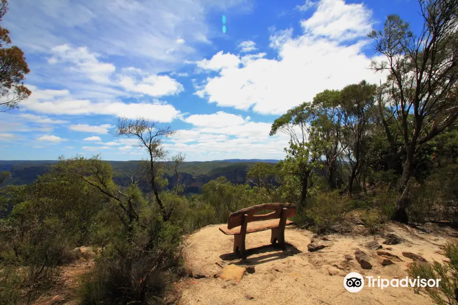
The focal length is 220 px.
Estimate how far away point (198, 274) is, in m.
3.996
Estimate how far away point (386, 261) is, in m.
3.766
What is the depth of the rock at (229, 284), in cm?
364.9
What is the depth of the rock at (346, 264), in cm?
390.8
